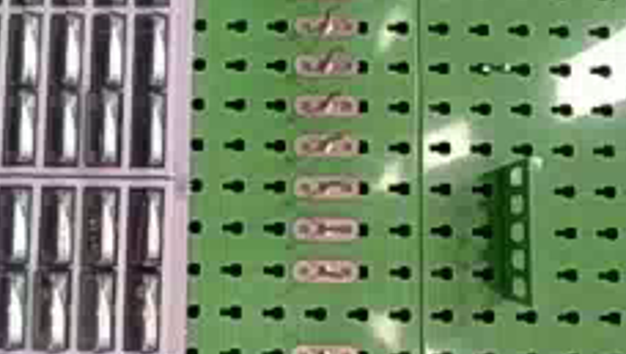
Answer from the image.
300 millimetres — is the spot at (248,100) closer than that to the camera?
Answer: no
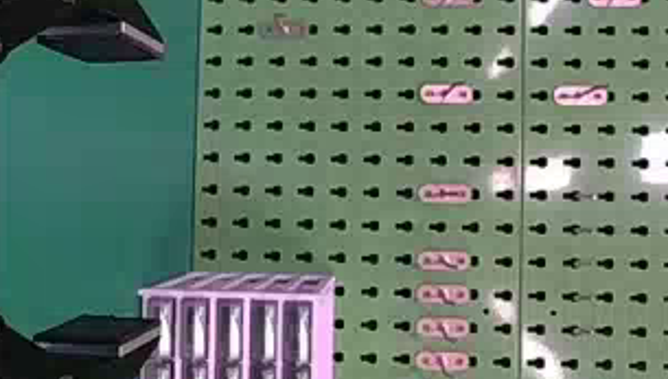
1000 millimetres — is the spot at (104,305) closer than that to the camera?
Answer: yes
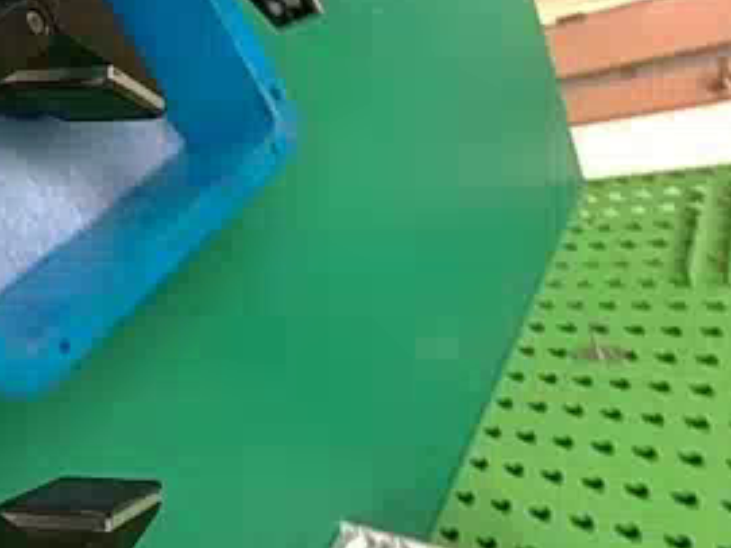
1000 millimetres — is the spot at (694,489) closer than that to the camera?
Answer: yes
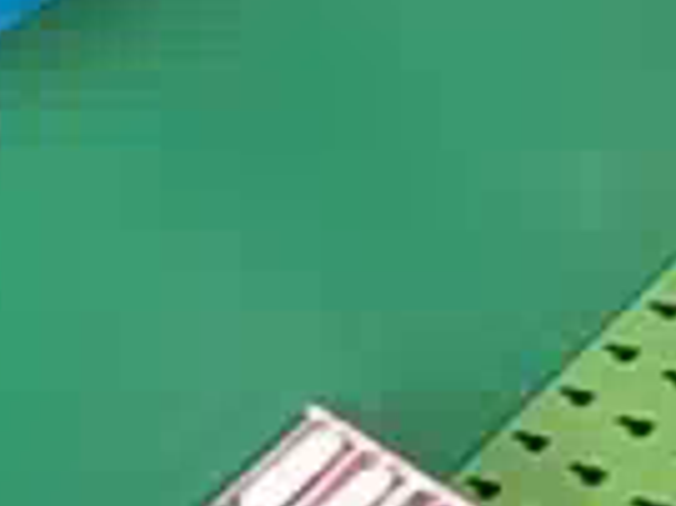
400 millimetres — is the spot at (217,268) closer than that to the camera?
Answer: no
